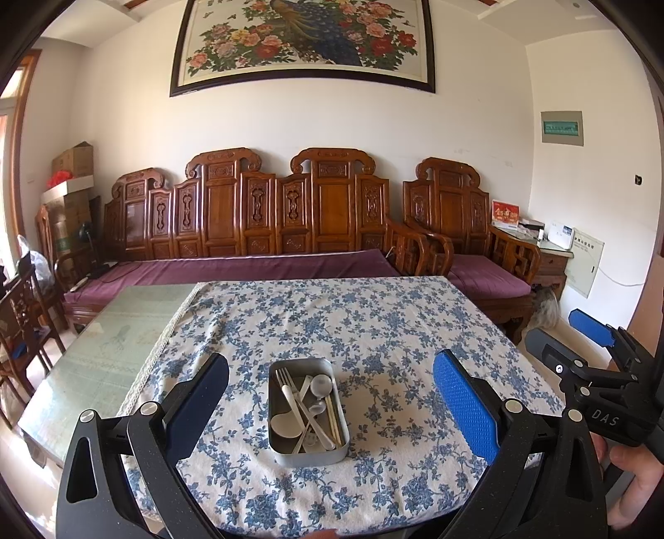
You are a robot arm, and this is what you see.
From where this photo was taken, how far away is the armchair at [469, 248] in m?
Close to 1.623m.
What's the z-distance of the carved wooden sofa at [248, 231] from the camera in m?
I'd say 1.494m.
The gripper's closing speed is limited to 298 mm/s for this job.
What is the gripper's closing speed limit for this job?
The gripper's closing speed limit is 298 mm/s.
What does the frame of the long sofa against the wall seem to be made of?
The sofa frame seems to be made of carved wood.
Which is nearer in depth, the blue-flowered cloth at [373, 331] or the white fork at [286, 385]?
The white fork is closest.
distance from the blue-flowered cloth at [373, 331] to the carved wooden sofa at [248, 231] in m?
Roughly 1.127m.
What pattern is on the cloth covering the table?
The cloth has a blue floral pattern on a white background.
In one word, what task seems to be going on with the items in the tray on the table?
Sorting
